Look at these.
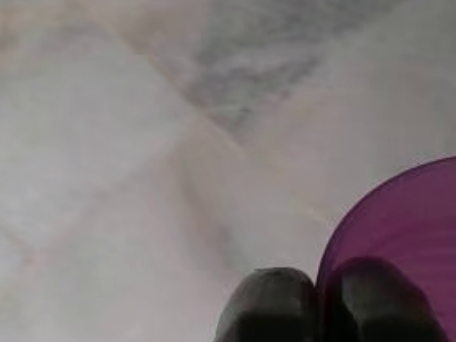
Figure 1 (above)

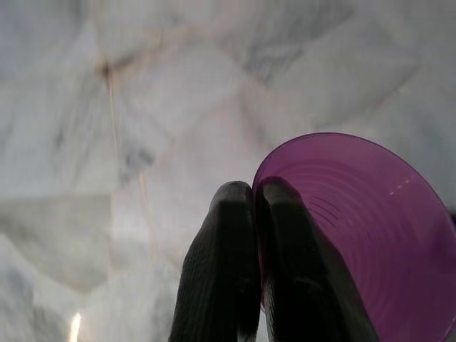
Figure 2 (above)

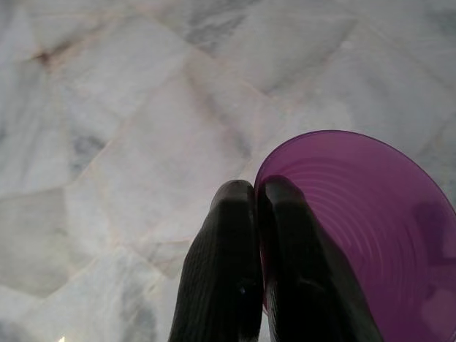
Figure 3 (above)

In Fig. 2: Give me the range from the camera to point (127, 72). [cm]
About 76.7 cm
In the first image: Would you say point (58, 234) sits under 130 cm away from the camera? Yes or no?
Yes
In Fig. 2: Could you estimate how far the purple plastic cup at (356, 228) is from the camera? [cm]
About 13.2 cm
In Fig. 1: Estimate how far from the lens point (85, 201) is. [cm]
About 73.4 cm
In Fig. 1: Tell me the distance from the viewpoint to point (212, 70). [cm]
About 71.5 cm
